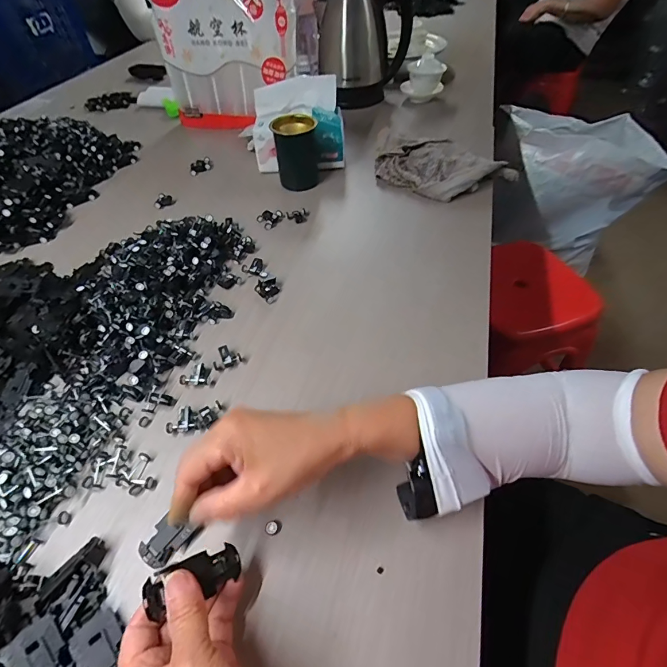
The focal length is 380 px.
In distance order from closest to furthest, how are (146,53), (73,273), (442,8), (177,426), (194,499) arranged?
(194,499) → (177,426) → (73,273) → (146,53) → (442,8)

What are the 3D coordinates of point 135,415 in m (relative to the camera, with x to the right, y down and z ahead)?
(-0.206, 0.085, 0.394)

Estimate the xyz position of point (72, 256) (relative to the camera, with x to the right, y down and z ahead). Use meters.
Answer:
(-0.394, -0.116, 0.572)

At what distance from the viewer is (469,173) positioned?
62.7 centimetres

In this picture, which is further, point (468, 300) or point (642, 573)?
point (468, 300)

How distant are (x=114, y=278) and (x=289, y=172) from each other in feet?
1.13

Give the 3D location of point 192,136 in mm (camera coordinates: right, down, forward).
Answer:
(-308, -431, 830)

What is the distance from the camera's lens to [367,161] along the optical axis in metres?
0.71

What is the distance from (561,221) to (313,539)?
1.03 m

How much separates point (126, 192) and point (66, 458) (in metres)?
0.52

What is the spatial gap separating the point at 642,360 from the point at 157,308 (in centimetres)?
146.4

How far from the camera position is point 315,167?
679 millimetres

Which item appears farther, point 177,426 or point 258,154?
point 258,154

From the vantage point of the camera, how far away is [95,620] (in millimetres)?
281

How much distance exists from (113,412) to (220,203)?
1.319 ft

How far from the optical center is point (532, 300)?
0.84m

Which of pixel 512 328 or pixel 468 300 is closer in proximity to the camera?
pixel 468 300

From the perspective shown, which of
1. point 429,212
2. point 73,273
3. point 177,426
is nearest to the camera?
point 177,426

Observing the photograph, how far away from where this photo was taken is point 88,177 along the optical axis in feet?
2.33

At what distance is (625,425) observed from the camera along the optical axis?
285mm

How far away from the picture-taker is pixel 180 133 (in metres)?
0.85

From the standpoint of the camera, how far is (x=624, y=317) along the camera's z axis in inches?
51.59

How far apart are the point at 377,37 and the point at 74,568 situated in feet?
3.37
